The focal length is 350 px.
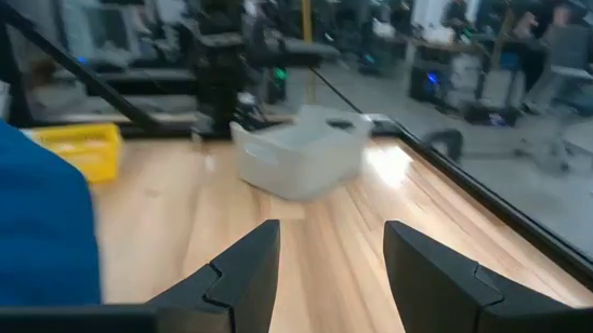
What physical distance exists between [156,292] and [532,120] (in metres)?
4.36

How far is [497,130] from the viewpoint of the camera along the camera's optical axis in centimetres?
394.7

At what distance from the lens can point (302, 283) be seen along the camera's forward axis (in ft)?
1.06

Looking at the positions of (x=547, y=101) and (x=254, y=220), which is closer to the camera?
(x=254, y=220)

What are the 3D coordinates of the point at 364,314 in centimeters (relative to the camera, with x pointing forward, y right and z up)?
(29.0, 5.7, -12.4)

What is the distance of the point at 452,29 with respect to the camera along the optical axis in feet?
14.27

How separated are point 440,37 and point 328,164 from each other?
4671mm

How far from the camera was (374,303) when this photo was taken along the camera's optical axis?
303 mm

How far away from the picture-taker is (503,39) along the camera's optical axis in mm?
3884

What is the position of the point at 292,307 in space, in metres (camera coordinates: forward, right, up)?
(0.295, -0.003, -0.119)

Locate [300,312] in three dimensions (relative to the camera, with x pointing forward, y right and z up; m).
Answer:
(0.290, 0.003, -0.122)

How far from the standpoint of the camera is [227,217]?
427 millimetres

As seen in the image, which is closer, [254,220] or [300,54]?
[254,220]

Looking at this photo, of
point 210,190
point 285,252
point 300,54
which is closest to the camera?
point 285,252

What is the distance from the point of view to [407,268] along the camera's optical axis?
0.282ft

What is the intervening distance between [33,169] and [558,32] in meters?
3.79

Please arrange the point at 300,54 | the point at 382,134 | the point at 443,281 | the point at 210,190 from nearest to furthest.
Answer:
the point at 443,281
the point at 210,190
the point at 382,134
the point at 300,54

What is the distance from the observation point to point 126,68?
0.98m

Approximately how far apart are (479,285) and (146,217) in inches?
16.34

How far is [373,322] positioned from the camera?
11.10 inches

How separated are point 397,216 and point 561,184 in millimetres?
2898

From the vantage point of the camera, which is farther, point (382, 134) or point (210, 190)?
point (382, 134)

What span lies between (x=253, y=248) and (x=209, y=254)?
11.59 inches
